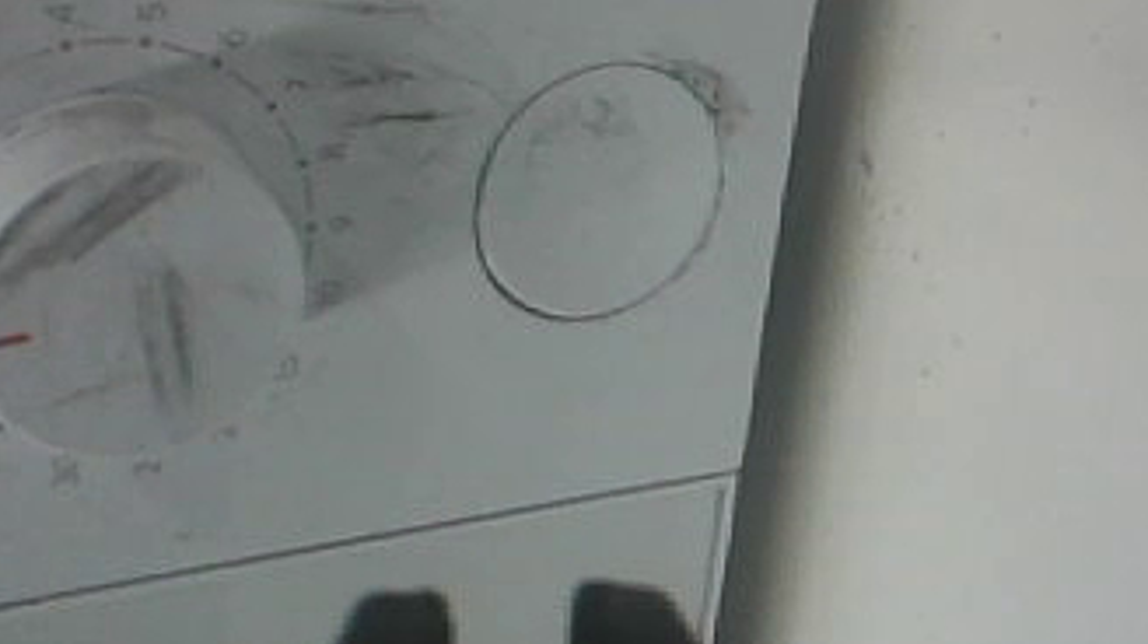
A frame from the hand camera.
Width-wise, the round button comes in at 35 millimeters.
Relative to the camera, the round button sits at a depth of 222 millimeters.
